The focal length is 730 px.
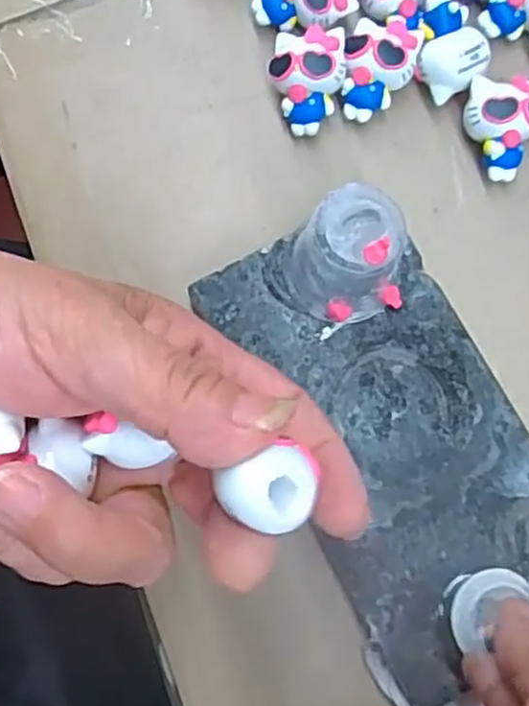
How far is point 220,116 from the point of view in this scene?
0.261m

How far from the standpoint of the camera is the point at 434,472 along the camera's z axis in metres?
0.230

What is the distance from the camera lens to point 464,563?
0.226m

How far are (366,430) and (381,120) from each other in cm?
11.5

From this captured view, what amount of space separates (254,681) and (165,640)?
0.032 m

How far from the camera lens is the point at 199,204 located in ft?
0.838

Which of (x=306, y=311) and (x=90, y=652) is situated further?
(x=90, y=652)

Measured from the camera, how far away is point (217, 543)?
0.573 ft

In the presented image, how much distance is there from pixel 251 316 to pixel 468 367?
7.2 centimetres

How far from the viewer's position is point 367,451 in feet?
0.755

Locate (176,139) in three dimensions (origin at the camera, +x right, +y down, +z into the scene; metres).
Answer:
(-0.032, -0.077, 0.259)

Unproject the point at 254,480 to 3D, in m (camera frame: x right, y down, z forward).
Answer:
(-0.002, 0.029, 0.168)

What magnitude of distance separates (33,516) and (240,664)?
0.107 metres

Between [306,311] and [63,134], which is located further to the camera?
[63,134]

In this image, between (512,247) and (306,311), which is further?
(512,247)

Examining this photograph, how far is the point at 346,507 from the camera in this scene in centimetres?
18.5

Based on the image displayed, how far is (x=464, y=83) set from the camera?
254mm

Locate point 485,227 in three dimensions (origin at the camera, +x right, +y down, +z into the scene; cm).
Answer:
(8.0, -4.5, 26.3)

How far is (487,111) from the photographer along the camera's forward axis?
249 millimetres

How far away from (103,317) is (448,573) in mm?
132

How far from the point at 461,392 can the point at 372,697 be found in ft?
0.329
